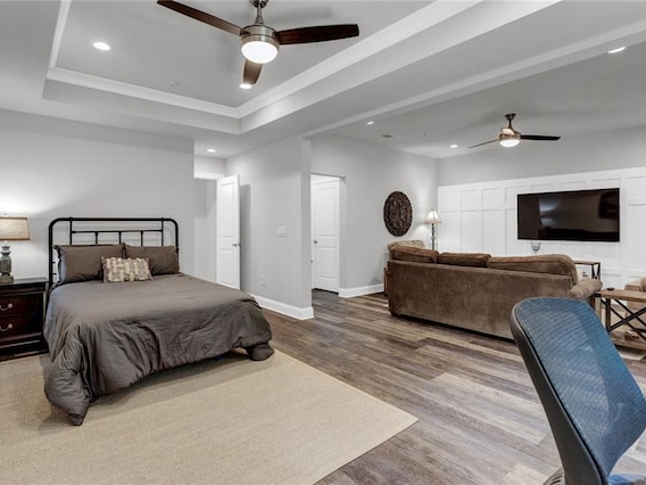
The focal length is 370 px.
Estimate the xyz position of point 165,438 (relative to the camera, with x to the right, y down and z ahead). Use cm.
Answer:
(-95, 118, 222)

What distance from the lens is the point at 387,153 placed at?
7.31m

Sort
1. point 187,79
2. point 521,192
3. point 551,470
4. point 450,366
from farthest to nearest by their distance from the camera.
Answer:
point 521,192
point 187,79
point 450,366
point 551,470

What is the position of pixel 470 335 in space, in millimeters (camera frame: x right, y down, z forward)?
(1719, 1082, 4326)

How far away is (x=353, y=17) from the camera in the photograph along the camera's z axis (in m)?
2.89

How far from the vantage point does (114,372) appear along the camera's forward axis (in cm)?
261

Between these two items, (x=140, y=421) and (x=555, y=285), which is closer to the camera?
(x=140, y=421)

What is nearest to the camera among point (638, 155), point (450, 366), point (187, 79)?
point (450, 366)

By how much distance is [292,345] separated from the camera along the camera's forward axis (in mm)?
3972

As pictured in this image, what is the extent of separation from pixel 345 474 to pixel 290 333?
8.45 ft

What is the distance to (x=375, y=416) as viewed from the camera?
2.47 meters

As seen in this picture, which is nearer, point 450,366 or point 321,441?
point 321,441

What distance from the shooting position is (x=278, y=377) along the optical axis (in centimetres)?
311

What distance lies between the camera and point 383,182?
7242 mm

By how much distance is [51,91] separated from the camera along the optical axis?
12.3 ft

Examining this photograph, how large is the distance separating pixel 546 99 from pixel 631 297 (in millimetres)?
2659

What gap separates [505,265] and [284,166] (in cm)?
319

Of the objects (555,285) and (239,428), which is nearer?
(239,428)

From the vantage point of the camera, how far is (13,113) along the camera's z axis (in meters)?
4.06

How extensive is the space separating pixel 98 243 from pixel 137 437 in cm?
314

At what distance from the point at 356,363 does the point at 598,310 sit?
2.55 metres

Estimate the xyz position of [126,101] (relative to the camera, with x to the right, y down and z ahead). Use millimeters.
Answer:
(-2213, -1585, 4169)

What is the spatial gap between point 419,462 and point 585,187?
20.7 feet
